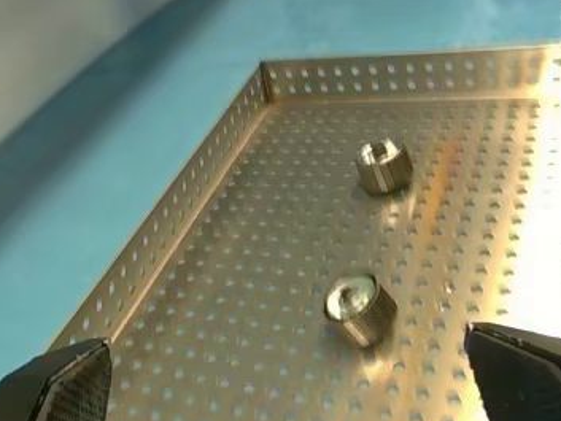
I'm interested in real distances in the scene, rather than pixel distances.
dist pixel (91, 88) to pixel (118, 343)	37 cm.
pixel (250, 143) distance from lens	52 cm.
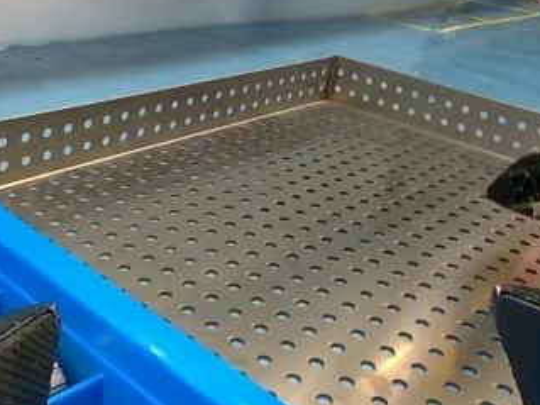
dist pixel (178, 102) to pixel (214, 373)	34 cm.
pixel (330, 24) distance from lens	90 cm.
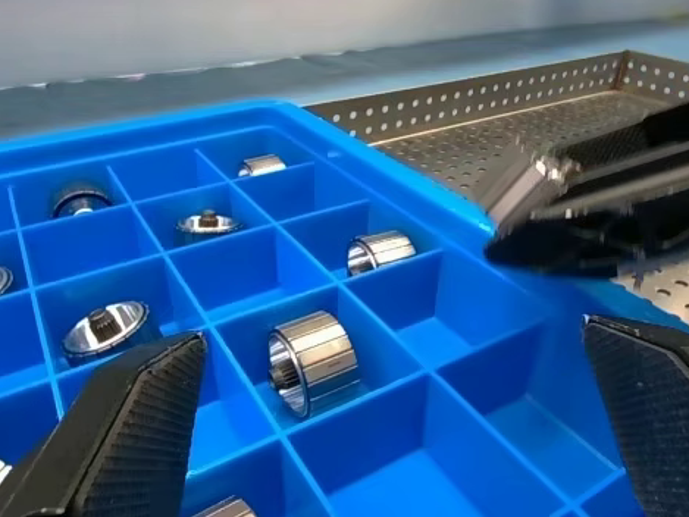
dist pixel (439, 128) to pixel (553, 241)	39 cm.
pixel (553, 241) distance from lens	14 cm.
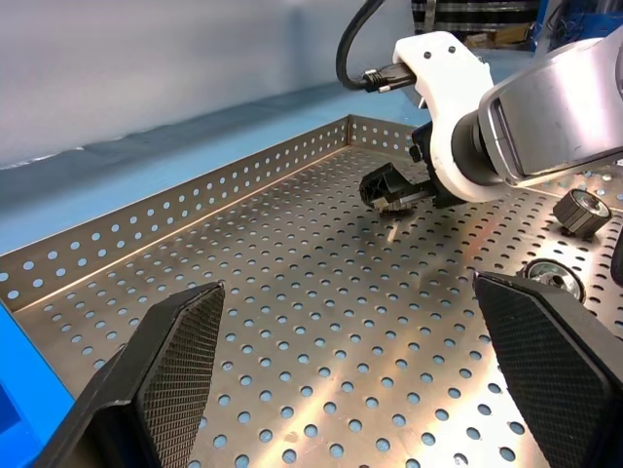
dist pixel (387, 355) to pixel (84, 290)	21 cm.
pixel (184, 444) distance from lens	8 cm.
